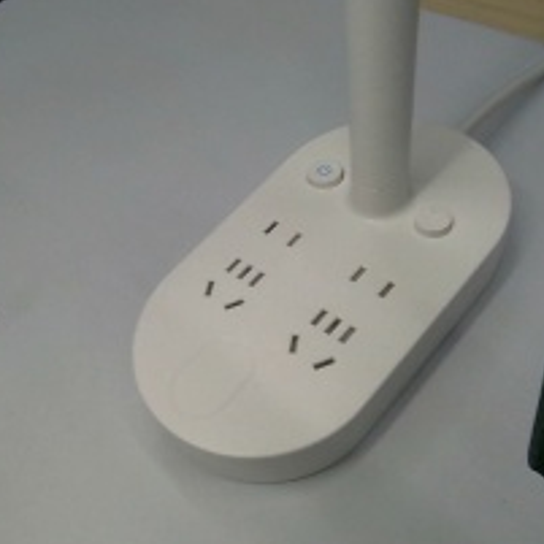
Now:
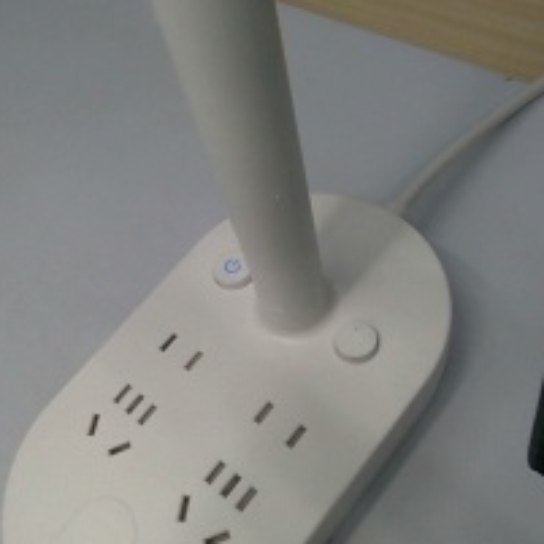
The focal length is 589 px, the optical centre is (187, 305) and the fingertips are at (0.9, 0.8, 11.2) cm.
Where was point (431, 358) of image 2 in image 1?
[496, 233]
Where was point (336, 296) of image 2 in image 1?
[415, 190]
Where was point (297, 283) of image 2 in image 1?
[393, 172]
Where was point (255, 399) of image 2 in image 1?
[350, 264]
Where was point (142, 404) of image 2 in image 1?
[251, 272]
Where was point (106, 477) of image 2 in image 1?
[224, 325]
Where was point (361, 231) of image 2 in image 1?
[434, 145]
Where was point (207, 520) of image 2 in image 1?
[314, 351]
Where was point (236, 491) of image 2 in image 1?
[338, 329]
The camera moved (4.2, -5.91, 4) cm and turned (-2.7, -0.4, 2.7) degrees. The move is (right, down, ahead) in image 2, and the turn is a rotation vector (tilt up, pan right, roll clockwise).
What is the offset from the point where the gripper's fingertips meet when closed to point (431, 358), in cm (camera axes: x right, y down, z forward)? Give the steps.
Same point in image 1: (496, 233)
Lens distortion: small
Without the rotation = (496, 233) rotated by (2.7, 0.4, -2.7) degrees = (499, 190)
Disparity in y = 190 - 358 = -168 px
Pixels from centre = 190 - 305 = -115 px
Depth = (focal length * move down - pixels from centre * move ahead) / disparity = (589 * (-5.91) - (-115) * 4) / (-168) = (-3480.99 - (-460)) / (-168) = -3020.99 / (-168) = 18.0 cm
Right of the camera = (x - centre x) * depth / focal length = (431 - 187) * 18.0 / 589 = 7.5 cm
Down from the camera = (y - centre y) * depth / focal length = (358 - 305) * 18.0 / 589 = 1.6 cm
Offset = (right, down, depth) - fingertips = (7.5, 1.6, 18.0) - (0.9, 0.8, 11.2) = (6.6, 0.8, 6.8) cm
Between the fingers? no
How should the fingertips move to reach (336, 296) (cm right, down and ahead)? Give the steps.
Same point in image 1: (415, 190)
Lens distortion: small
Without the rotation = (415, 190) rotated by (2.7, 0.4, -2.7) degrees = (416, 150)
Disparity in y = 150 - 296 = -146 px
Pixels from centre = 150 - 305 = -155 px
Depth = (focal length * move down - pixels from centre * move ahead) / disparity = (589 * (-5.91) - (-155) * 4) / (-146) = (-3480.99 - (-620)) / (-146) = -2860.99 / (-146) = 19.6 cm
Right of the camera = (x - centre x) * depth / focal length = (336 - 187) * 19.6 / 589 = 5.0 cm
Down from the camera = (y - centre y) * depth / focal length = (296 - 305) * 19.6 / 589 = -0.3 cm
Offset = (right, down, depth) - fingertips = (5.0, -0.3, 19.6) - (0.9, 0.8, 11.2) = (4.1, -1.1, 8.4) cm
Between the fingers? no
